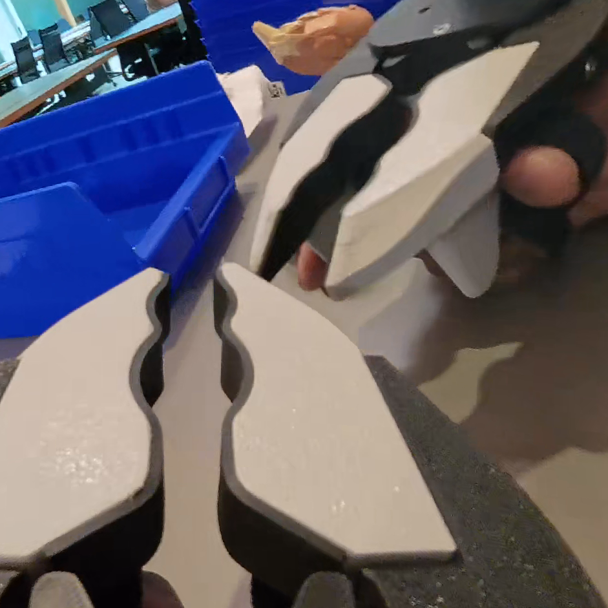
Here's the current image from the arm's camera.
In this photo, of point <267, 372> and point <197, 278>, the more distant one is point <197, 278>.
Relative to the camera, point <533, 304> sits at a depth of 25 cm.
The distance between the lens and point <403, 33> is 20 cm.
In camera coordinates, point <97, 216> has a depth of 24 cm.
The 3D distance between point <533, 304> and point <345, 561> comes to 21 cm.
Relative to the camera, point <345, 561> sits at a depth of 6 cm.
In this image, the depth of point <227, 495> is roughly 7 cm.
